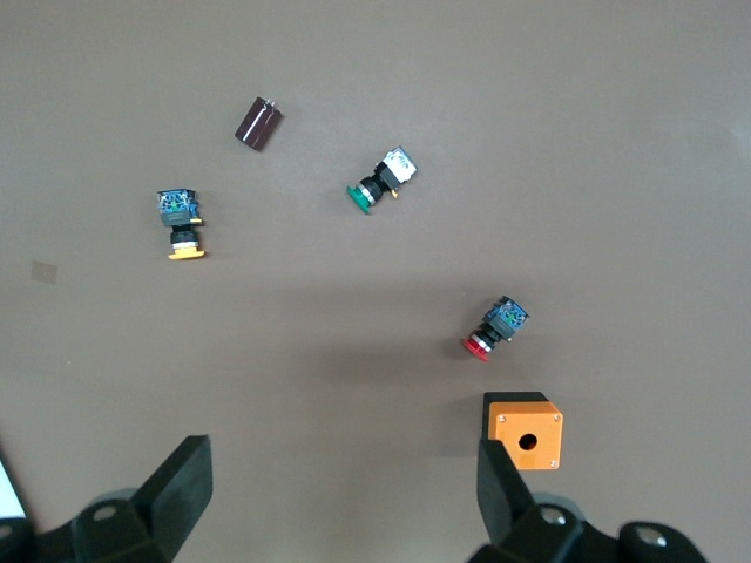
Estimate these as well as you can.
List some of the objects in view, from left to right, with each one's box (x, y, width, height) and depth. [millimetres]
- dark brown cylinder: [235, 97, 48, 54], 498 mm
- yellow push button switch: [483, 392, 80, 78], 526 mm

